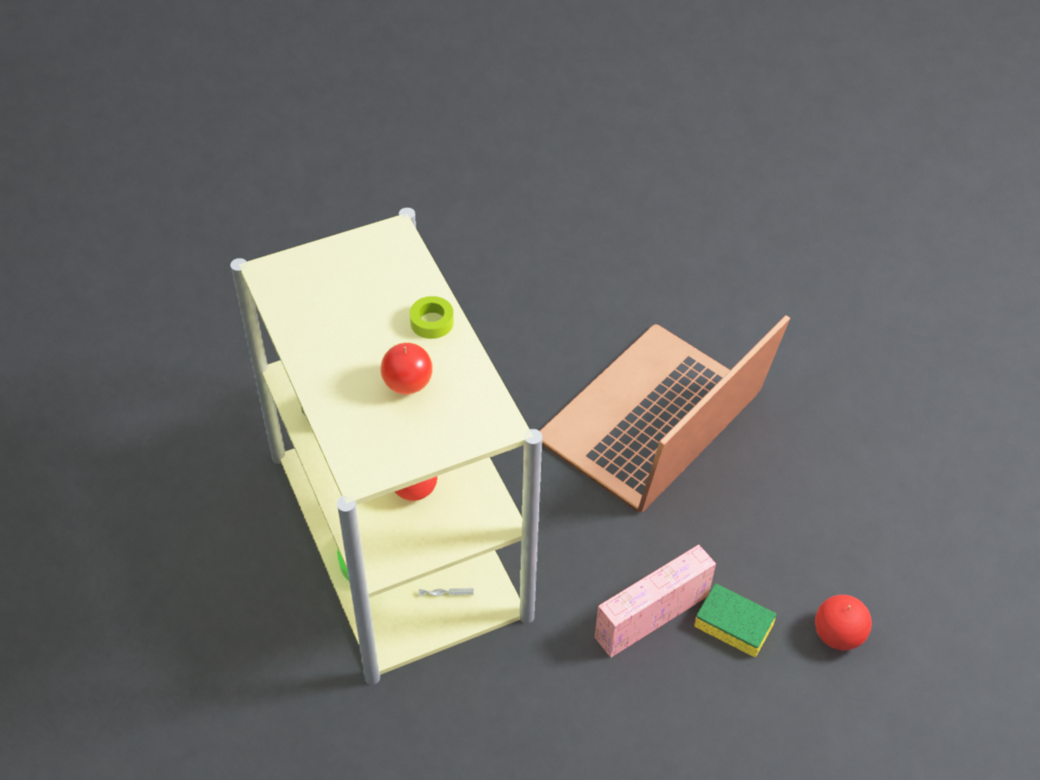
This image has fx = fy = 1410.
(1) In this picture, how far from the camera is the box at <653, 601>? Answer in m.
Solution: 1.90
(2) Where along the depth axis is the laptop at <649, 407>, counting from the camera? Answer in m.
Solution: 2.20
(3) What's the length of the vector from the laptop at <649, 407> to the box at <653, 601>? Answer in m.
Solution: 0.40
(4) Between the spot at <451, 525> and the spot at <607, 389>, what's closest to the camera?
Solution: spot at <451, 525>
(5) Need depth of the spot at <401, 354> from the camera. Answer in m.
Solution: 1.65
(6) At what distance from the camera does the spot at <122, 280> appear? Answer in m.
Solution: 2.37
(7) Which object, the spot at <497, 407> or the spot at <775, 48>, has more distance to the camera?
Solution: spot at <775, 48>
(8) What depth would a depth sensor at the camera report for the spot at <919, 291>? Answer in m.
Solution: 2.38
